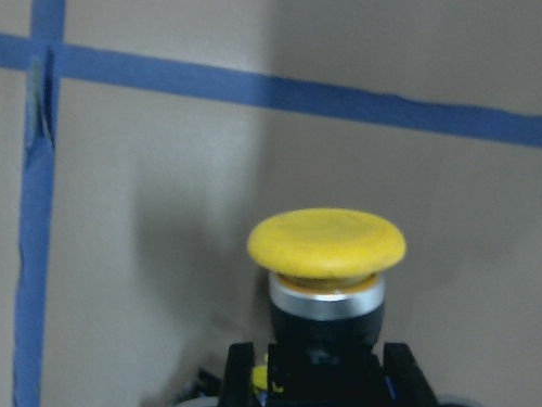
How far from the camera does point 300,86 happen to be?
6.16 inches

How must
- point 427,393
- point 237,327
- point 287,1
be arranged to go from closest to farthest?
point 427,393
point 287,1
point 237,327

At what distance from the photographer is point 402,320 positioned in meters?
0.174

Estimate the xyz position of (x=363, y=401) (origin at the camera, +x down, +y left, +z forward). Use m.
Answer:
(0.051, -0.024, 0.130)

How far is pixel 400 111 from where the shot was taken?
158 mm

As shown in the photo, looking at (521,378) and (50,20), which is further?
(521,378)

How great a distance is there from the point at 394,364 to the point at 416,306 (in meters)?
0.036

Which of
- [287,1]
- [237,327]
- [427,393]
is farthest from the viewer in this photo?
[237,327]

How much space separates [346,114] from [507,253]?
0.072 m

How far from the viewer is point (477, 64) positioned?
0.153 metres

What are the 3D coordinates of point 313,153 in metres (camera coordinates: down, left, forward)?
(-0.016, -0.014, 0.160)

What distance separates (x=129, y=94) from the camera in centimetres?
15.8

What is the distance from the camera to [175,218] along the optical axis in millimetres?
165

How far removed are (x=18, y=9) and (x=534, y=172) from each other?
0.553 ft

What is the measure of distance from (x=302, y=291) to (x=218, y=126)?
2.41 inches

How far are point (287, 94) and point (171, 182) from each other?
0.047m

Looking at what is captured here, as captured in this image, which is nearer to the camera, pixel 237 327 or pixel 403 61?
pixel 403 61

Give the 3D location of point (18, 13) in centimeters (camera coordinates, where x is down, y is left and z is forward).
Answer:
(-5.7, 7.6, 15.1)

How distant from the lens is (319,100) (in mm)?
157

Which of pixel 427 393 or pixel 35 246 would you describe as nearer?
pixel 427 393

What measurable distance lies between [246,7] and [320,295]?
0.286 feet

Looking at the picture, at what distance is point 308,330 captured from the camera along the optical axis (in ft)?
0.429

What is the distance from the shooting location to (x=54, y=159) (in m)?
0.162
